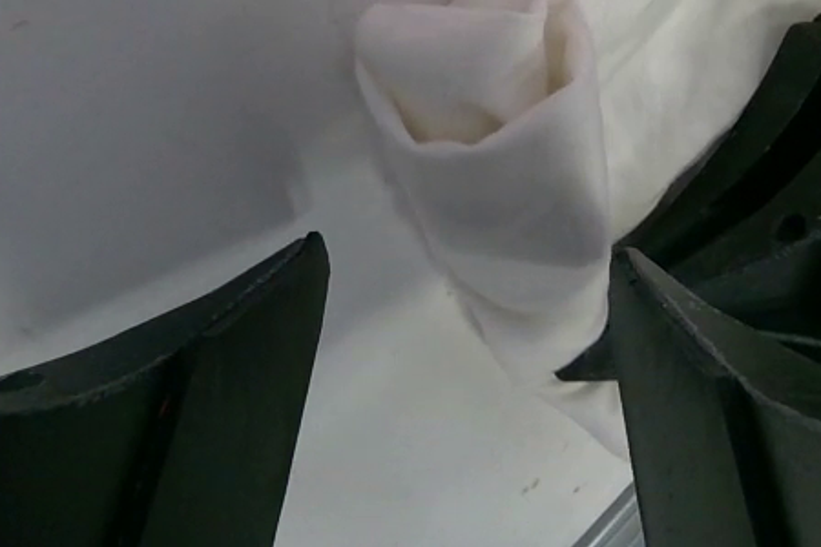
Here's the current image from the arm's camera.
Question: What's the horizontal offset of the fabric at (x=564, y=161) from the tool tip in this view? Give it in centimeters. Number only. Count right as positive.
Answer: +2.0

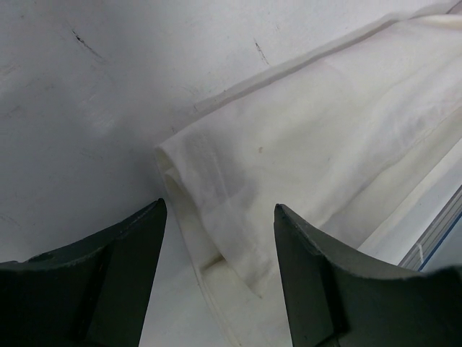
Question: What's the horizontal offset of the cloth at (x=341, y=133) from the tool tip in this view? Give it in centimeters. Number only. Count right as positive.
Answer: +8.5

